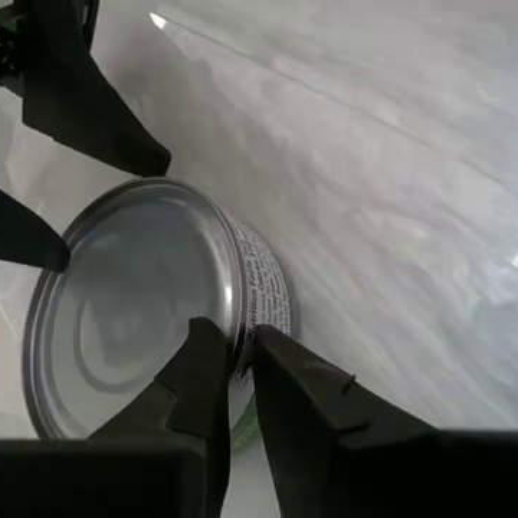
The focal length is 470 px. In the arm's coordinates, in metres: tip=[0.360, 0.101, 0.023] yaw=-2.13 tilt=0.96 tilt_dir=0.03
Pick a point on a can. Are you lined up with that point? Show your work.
Can: at (170, 264)
Spot straight below the gripper: (291, 356)
Offset right in the image ≈ -0.018 m
Offset up in the image ≈ 0.023 m
Image right, in the arm's axes = (cos(yaw), sin(yaw)) = (cos(-2.13), sin(-2.13)) = (-0.531, -0.848)
Image up, in the arm's axes = (-sin(yaw), cos(yaw)) = (0.848, -0.531)
Move = offset right × image right + offset up × image up = -0.018 × (-0.531, -0.848) + 0.023 × (0.848, -0.531) = (0.029, 0.003) m
Target = tip + move = (0.360, 0.101) + (0.029, 0.003) = (0.389, 0.104) m
Length of the move = √(0.029² + 0.003²) = 0.029 m
Lined up (within 0.02 m)? 0.029 ≥ 0.02, so no
